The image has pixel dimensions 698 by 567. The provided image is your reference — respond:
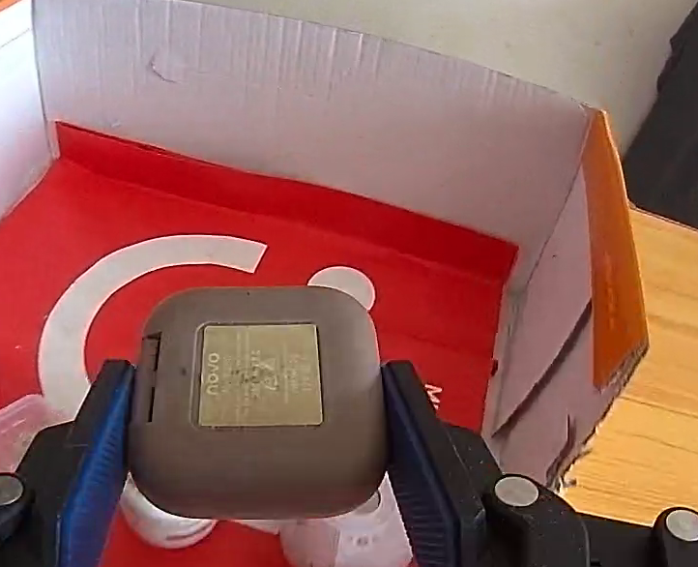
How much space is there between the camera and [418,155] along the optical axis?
0.862 feet

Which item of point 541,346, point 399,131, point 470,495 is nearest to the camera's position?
point 470,495

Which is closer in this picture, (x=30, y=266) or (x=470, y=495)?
(x=470, y=495)

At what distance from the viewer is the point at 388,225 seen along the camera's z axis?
0.289 metres

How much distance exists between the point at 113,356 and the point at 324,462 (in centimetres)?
16.5

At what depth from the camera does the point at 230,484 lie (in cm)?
10.0

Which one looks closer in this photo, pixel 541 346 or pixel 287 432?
pixel 287 432

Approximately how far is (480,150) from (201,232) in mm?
142

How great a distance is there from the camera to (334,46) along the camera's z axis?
0.790 ft

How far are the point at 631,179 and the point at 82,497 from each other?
1.355 metres

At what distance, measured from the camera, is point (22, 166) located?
28.4cm

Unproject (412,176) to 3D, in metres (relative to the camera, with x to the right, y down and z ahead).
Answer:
(0.030, -0.048, 0.270)

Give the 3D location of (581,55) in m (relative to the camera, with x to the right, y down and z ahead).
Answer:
(0.517, -0.469, 1.153)

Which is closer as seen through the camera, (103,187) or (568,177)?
(568,177)

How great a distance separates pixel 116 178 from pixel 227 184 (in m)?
0.068

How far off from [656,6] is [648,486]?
1134 millimetres

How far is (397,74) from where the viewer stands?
242 millimetres

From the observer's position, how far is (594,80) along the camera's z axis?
1.185 metres

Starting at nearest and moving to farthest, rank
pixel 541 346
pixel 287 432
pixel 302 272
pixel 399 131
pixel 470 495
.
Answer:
pixel 470 495 < pixel 287 432 < pixel 541 346 < pixel 399 131 < pixel 302 272

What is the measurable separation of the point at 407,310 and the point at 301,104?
10.6 centimetres

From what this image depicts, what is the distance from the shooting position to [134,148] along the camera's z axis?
0.945ft

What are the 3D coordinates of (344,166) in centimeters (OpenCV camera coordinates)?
(-0.2, -5.4, 27.6)

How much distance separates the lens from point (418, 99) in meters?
0.246
